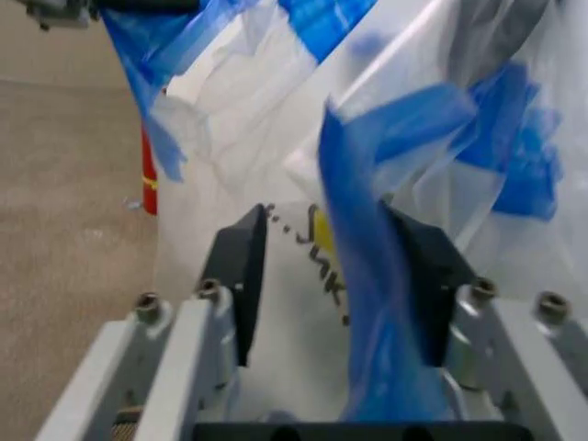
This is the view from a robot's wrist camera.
Less than 9.3 cm from the camera: is that where point 518,73 is? Reply YES or NO. -> NO
At what distance from the camera does point 572,280 appear? -> 18.8 cm
Point 572,280 from point 59,293, distance? -> 89.0 cm
Hey, which is nearer the camera, point 59,293 or point 73,199? -> point 59,293
what's the real distance point 518,73 to point 537,118 -> 2.5 cm
dist point 73,199 to point 84,190? -> 5.3 cm
Please compare point 84,190 and point 550,72 and say which is nearer to the camera. -> point 550,72
Compute the depth of point 537,118 in camera coordinates. -> 19.1 cm
